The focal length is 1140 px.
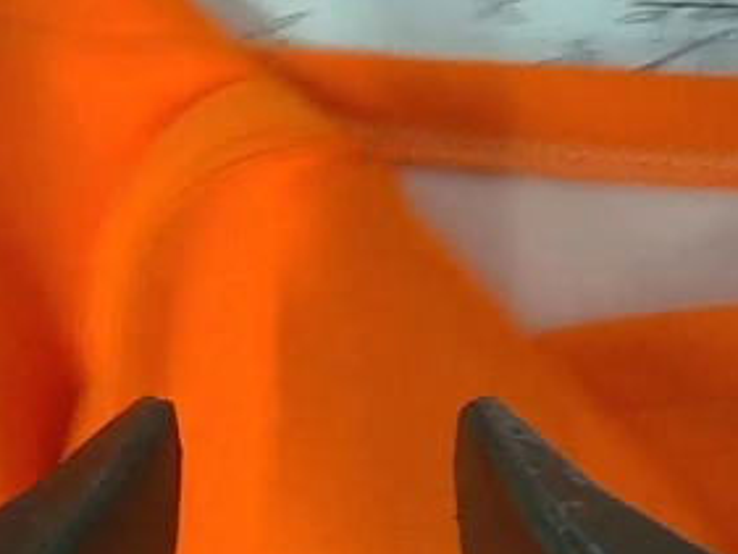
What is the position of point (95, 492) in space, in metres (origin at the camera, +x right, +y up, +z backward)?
(-0.026, -0.020, -0.106)

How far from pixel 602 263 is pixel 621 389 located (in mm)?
23

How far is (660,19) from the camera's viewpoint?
20.3 cm

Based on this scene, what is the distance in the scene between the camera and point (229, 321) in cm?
19.1

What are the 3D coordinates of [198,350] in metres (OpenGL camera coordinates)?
(-0.030, -0.013, -0.194)

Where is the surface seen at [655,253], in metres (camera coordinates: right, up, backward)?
(0.050, 0.004, -0.202)

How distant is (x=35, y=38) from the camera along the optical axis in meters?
0.204

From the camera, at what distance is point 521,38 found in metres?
0.212

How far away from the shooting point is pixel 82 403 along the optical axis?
21.0cm

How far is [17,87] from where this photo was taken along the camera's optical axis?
203mm

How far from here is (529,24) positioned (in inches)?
8.31

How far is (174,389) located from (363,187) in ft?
0.157

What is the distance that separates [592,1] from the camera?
0.680 feet

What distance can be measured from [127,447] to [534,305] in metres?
0.105

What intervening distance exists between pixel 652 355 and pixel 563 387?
0.026 metres

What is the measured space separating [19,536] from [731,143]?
14.2 centimetres

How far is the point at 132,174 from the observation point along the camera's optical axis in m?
0.207
